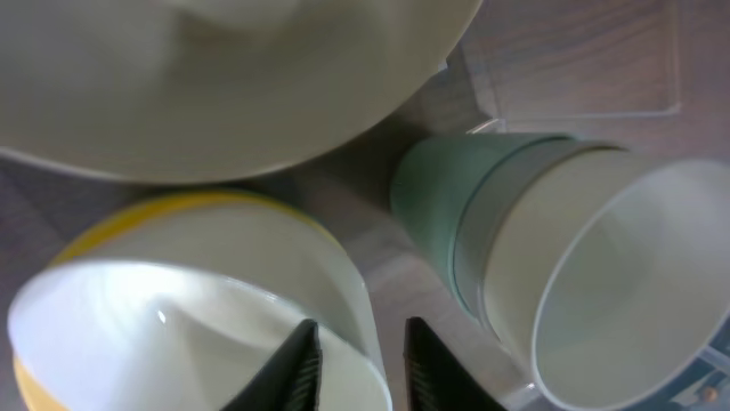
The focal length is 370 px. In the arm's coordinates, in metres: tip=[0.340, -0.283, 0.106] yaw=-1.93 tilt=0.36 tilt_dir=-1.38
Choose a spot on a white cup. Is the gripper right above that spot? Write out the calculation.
White cup: at (607, 281)
Where the gripper would land: (300, 215)
Offset right in the picture ≈ 0.099 m
Offset up in the picture ≈ -0.005 m
Picture right, in the arm's axes = (cos(yaw), sin(yaw)) = (cos(-1.93), sin(-1.93)) = (-0.352, -0.936)
Picture up, in the arm's axes = (-sin(yaw), cos(yaw)) = (0.936, -0.352)
Move = offset right × picture right + offset up × picture up = 0.099 × (-0.352, -0.936) + (-0.005) × (0.936, -0.352) = (-0.040, -0.091) m
Goal = tip + move = (0.340, -0.283) + (-0.040, -0.091) = (0.300, -0.374) m
Length of the move = √((-0.040)² + (-0.091)²) = 0.099 m
Lined up (within 0.02 m)? 0.099 ≥ 0.02, so no
